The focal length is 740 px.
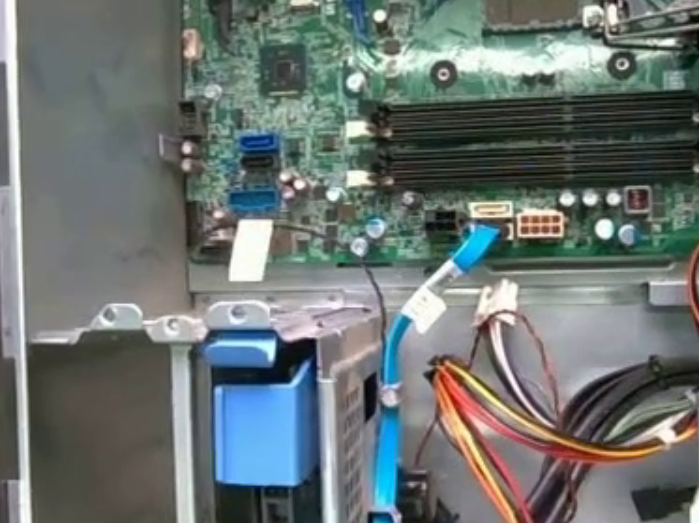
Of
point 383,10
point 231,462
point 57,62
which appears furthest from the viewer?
point 383,10

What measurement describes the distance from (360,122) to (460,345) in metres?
0.106

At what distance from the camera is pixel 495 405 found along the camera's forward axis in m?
0.267

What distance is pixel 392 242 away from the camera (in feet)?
1.071

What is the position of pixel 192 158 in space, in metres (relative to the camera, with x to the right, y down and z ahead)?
(-0.070, -0.046, 0.337)

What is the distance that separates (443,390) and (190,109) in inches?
6.71

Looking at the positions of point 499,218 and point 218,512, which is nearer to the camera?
point 218,512

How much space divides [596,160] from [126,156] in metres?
0.192

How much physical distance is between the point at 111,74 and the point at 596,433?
23.2 centimetres

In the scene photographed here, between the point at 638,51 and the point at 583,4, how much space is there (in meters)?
0.030

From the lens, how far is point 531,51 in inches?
12.40

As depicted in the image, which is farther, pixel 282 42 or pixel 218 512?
pixel 282 42

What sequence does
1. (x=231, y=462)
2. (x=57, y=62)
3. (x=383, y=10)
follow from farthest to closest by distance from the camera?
(x=383, y=10) → (x=57, y=62) → (x=231, y=462)

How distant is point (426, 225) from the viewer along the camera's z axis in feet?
1.026

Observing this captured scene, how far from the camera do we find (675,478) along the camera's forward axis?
1.030 ft

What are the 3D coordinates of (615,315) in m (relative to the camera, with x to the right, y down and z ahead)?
(0.116, 0.024, 0.317)

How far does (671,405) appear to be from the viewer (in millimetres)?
291

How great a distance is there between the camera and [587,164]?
0.996ft

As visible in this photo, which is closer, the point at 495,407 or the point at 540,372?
the point at 495,407

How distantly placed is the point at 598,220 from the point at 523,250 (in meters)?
0.034

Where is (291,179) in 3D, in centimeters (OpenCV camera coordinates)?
(-2.5, -3.6, 32.7)

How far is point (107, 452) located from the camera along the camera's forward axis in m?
0.279

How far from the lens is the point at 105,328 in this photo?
0.199 meters
